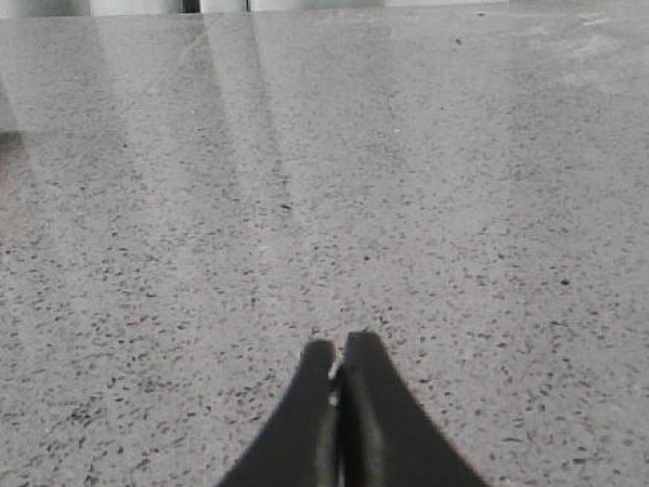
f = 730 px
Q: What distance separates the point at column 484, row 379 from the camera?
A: Around 22.8 cm.
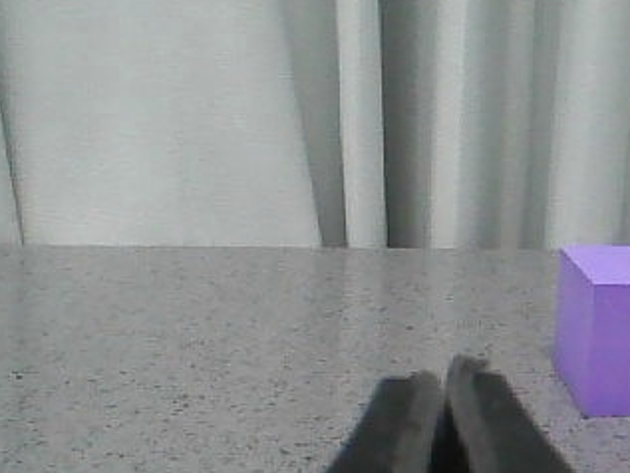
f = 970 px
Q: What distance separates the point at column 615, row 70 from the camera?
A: Around 64.1 cm.
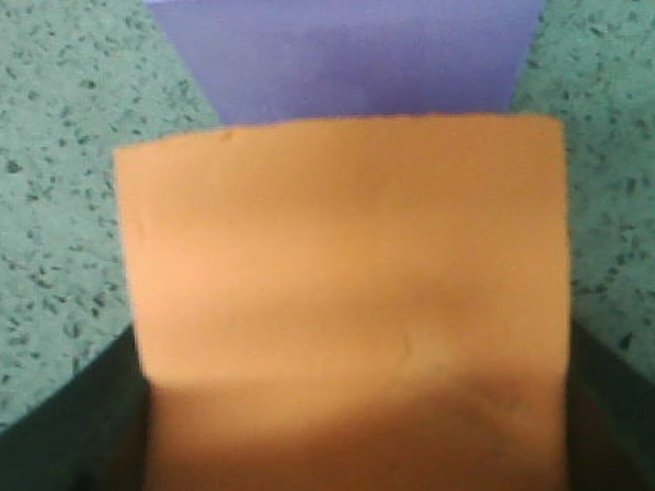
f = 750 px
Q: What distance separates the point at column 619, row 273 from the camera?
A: Around 15.0 cm.
